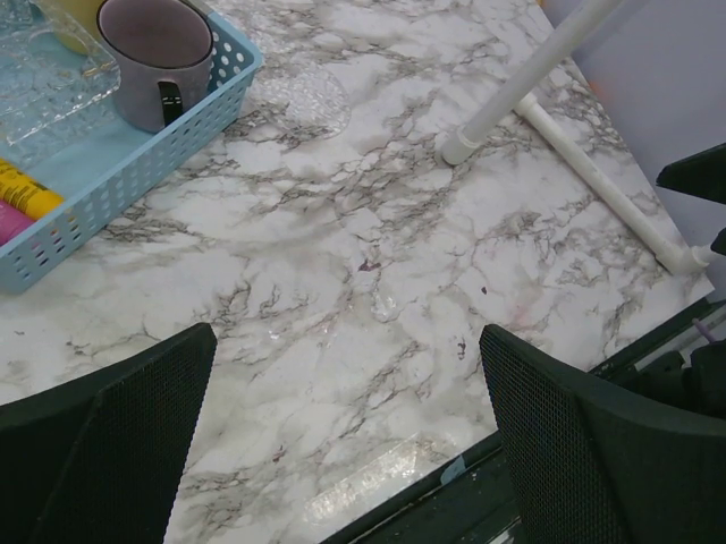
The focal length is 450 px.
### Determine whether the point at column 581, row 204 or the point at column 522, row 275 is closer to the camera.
point at column 522, row 275

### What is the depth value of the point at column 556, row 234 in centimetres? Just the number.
61.0

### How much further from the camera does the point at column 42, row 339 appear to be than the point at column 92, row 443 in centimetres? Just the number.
24.7

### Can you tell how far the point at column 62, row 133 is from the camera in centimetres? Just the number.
37.7

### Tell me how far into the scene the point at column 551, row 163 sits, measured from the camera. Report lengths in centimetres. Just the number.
66.5

